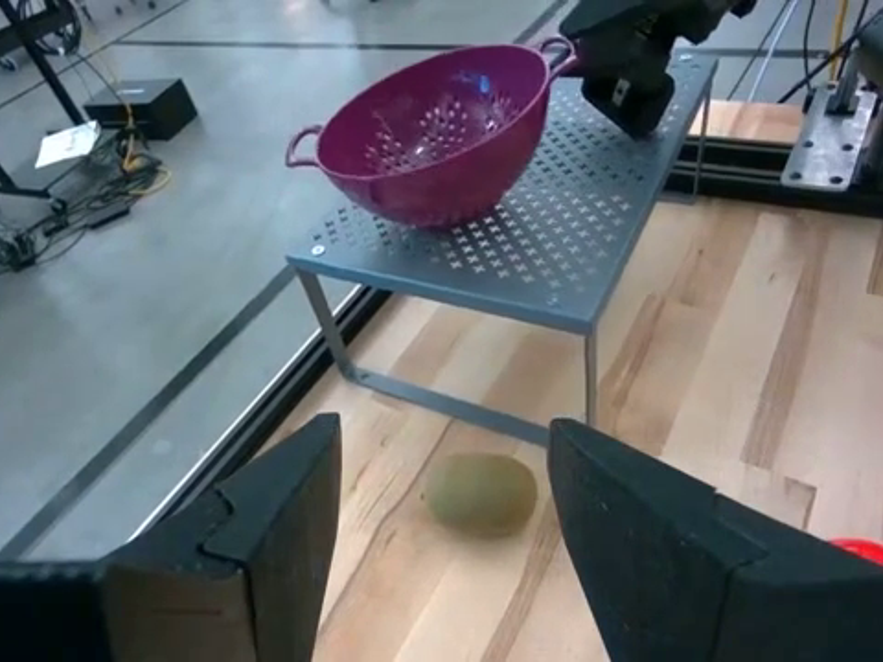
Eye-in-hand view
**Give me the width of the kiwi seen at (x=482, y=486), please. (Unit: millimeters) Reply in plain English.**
About 69 mm.

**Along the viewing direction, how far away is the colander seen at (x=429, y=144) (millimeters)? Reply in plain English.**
Estimated at 411 mm.

